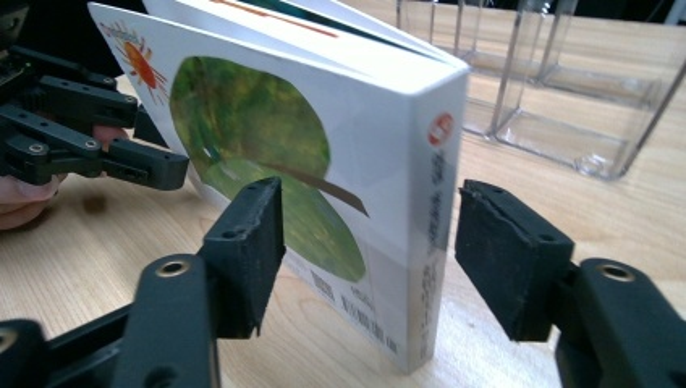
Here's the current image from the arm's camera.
Between pixel (x=28, y=223) and pixel (x=481, y=275), the one lying at greater depth is pixel (x=28, y=223).
Between pixel (x=481, y=115) and pixel (x=84, y=283), the lens is nearest to pixel (x=84, y=283).
Along the camera's viewing axis, pixel (x=411, y=33) is 0.260 m out.
The estimated distance from pixel (x=285, y=296) to pixel (x=499, y=359) is 0.102 m.
